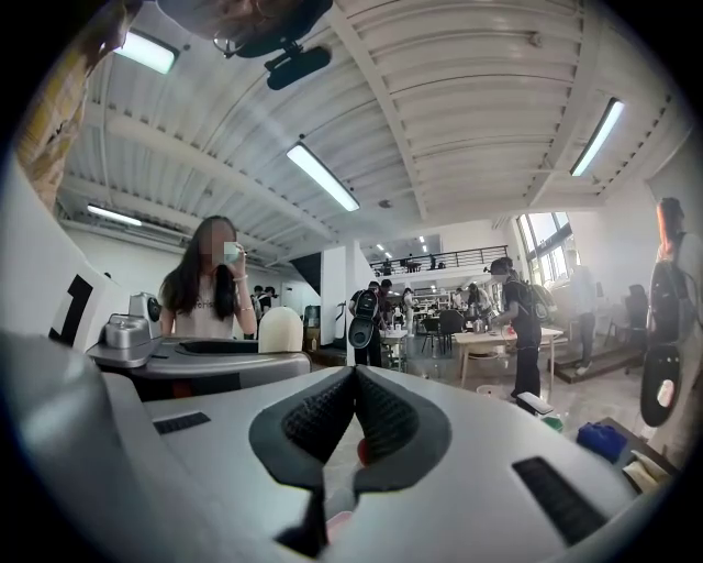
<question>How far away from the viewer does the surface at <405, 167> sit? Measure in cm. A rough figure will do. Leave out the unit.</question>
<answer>177</answer>
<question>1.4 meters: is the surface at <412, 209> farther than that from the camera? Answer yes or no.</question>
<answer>yes</answer>
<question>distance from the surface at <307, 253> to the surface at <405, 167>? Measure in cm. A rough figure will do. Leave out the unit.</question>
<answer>310</answer>
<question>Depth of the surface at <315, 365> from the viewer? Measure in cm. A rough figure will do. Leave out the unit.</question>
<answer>349</answer>
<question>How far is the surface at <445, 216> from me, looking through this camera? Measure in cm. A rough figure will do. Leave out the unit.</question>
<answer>270</answer>
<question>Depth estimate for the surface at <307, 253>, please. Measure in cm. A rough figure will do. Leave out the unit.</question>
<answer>414</answer>
